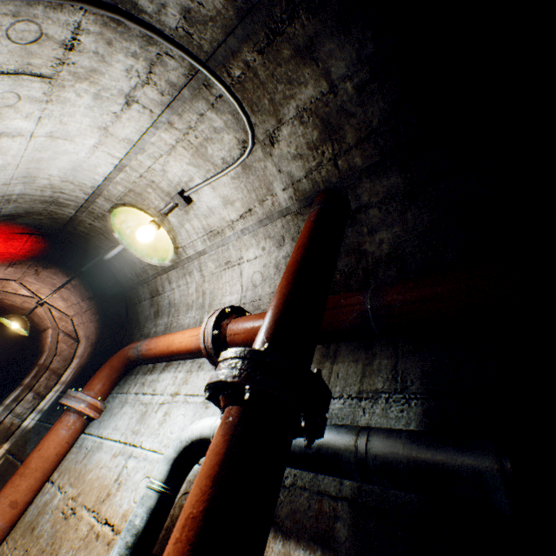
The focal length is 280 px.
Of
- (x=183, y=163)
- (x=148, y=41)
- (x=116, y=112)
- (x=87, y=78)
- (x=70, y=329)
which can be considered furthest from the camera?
(x=70, y=329)

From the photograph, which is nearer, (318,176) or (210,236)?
(318,176)

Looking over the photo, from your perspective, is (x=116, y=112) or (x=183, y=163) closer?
(x=116, y=112)

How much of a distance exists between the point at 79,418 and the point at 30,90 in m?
2.24

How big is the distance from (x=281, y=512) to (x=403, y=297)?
86cm

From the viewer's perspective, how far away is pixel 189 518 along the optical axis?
620 millimetres

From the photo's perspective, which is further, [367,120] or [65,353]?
[65,353]

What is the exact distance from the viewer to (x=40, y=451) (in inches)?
80.2

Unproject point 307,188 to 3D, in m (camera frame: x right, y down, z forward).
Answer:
(0.18, -0.55, 1.69)

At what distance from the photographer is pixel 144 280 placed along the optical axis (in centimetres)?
294

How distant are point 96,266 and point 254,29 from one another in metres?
3.06

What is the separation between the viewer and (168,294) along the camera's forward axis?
2729 mm

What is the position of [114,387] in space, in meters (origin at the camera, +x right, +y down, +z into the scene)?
(-1.46, 0.98, 2.48)

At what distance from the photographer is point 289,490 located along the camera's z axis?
0.99 metres

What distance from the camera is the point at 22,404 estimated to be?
4793 millimetres

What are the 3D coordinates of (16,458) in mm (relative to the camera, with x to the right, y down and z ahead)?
(-2560, 1768, 2727)

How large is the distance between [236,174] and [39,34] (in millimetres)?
1053

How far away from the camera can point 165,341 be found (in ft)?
6.76

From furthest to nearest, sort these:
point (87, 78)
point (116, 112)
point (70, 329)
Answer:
1. point (70, 329)
2. point (116, 112)
3. point (87, 78)

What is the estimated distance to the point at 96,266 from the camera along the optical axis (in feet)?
10.8

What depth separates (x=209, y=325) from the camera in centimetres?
163

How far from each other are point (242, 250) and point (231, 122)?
842 mm

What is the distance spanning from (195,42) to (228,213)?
3.28ft
